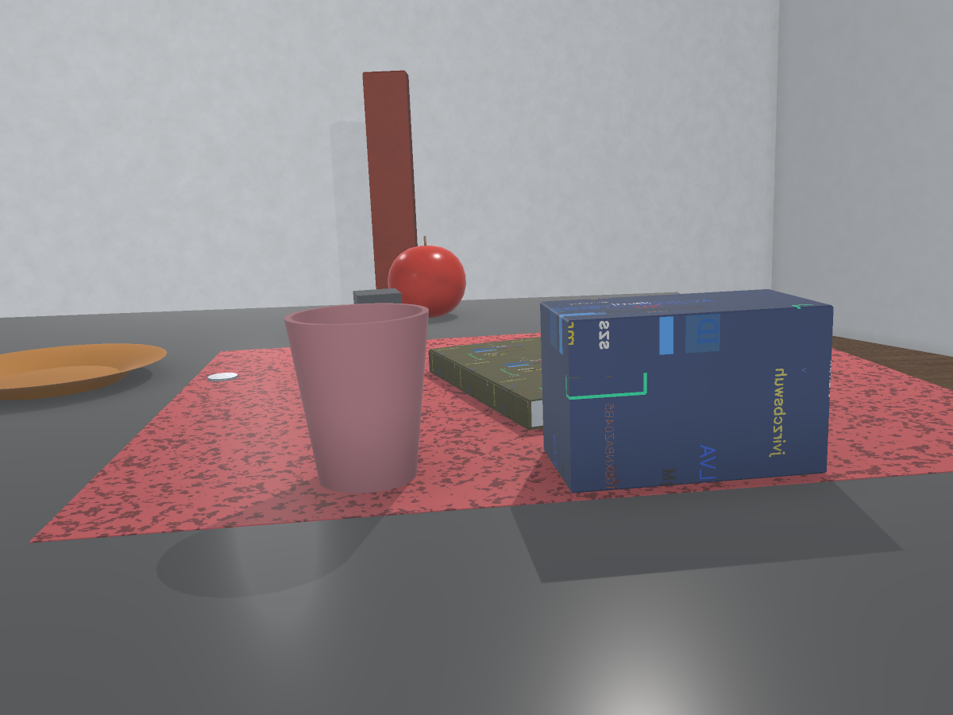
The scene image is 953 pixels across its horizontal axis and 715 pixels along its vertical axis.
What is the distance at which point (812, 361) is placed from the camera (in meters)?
0.385

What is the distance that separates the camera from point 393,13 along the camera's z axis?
3.246m

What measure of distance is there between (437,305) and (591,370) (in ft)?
1.722

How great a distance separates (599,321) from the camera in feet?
1.215

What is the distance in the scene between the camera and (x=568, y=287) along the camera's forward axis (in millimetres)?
3773

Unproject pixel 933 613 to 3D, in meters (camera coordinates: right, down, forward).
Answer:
(0.144, 0.081, 0.270)

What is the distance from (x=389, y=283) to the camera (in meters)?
0.901

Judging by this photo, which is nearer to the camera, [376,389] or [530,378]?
[376,389]

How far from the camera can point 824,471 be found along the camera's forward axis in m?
0.397

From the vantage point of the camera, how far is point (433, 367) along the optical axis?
641mm

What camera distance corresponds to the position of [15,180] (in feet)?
9.200

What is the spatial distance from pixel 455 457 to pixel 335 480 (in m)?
0.071

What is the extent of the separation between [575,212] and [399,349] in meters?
3.434

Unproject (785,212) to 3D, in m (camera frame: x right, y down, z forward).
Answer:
(1.495, -0.701, 4.135)

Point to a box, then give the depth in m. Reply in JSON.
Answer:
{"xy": [685, 388], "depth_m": 0.381}

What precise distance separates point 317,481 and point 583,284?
3.454 metres

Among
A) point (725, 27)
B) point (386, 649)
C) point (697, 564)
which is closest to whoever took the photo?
point (386, 649)

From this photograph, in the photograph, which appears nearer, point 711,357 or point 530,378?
point 711,357
